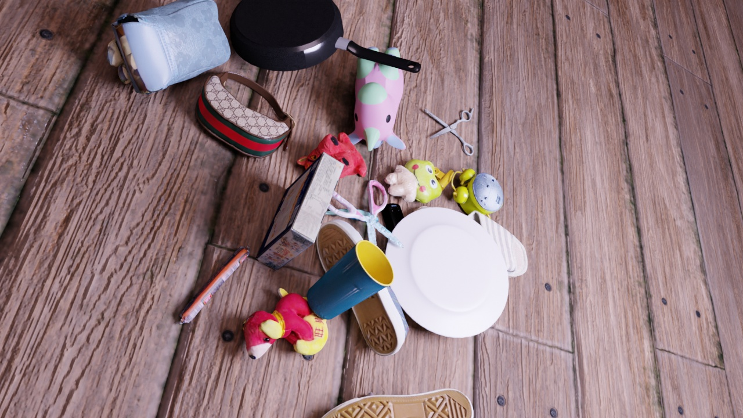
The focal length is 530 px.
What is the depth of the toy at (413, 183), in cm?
101.3
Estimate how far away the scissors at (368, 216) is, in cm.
92.5
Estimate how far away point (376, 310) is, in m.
0.829
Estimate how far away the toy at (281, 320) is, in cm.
78.6
